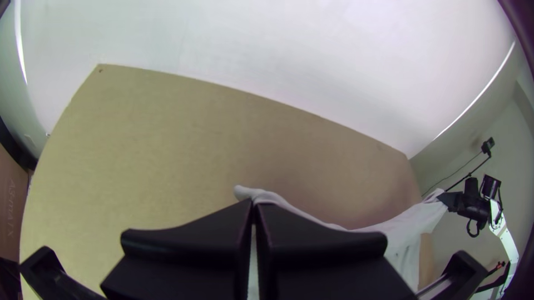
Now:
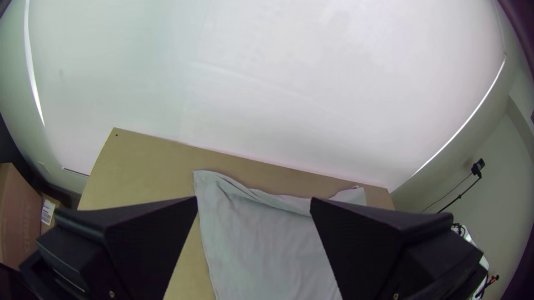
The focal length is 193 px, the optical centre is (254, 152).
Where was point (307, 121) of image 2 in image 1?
[333, 55]
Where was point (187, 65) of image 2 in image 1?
out of view
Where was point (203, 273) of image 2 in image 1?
hidden
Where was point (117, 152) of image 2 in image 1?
[97, 89]
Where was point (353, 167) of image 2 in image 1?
[375, 123]
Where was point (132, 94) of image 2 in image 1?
[123, 19]
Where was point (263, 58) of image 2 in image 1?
out of view
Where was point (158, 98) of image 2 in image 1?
[154, 19]
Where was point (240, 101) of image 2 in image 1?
[256, 20]
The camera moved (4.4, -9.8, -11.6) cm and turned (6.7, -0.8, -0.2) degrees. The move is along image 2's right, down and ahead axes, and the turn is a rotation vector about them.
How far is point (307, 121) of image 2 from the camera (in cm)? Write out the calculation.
Same point in image 1: (333, 55)
Lens distortion: too large to triangulate
Estimated depth ≈ 52.6 cm
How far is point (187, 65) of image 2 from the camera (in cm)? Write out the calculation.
Same point in image 1: out of view, so can't triangulate
Estimated depth ≈ 37.4 cm
